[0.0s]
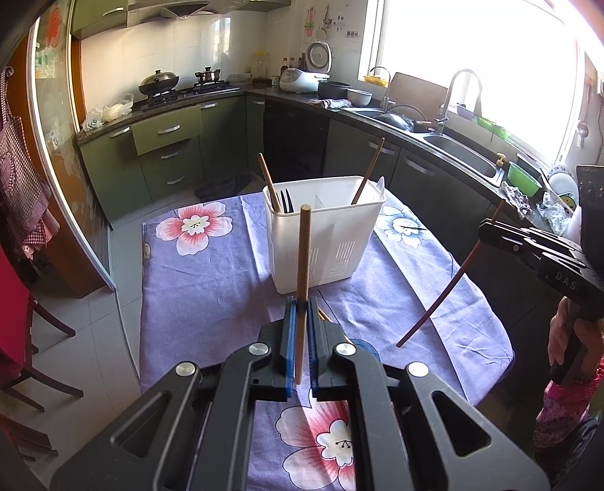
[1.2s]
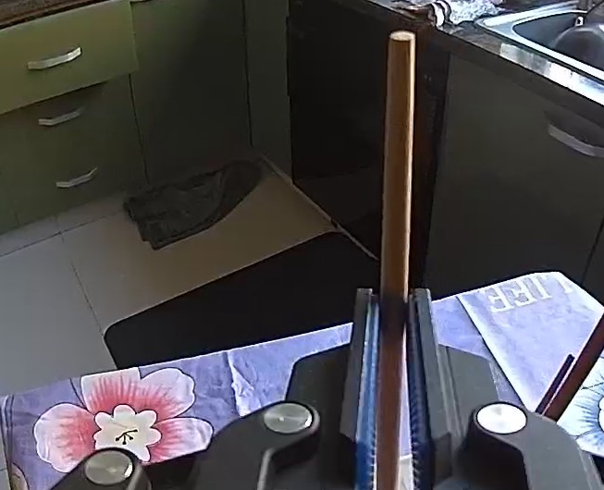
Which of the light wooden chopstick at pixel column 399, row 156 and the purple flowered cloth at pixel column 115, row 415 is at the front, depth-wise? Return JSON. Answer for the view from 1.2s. {"value": "light wooden chopstick"}
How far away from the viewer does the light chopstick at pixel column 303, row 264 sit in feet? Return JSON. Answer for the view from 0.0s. {"value_ft": 0.4}
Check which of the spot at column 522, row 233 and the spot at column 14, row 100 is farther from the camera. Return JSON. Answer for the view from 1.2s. {"value": "spot at column 14, row 100"}
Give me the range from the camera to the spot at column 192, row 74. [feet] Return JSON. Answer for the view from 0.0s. {"value_ft": 4.8}
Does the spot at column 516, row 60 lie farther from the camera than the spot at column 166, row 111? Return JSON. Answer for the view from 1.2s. {"value": false}
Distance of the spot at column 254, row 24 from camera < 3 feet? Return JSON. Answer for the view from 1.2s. {"value": false}
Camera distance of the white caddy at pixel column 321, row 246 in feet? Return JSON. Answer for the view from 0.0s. {"value_ft": 1.0}
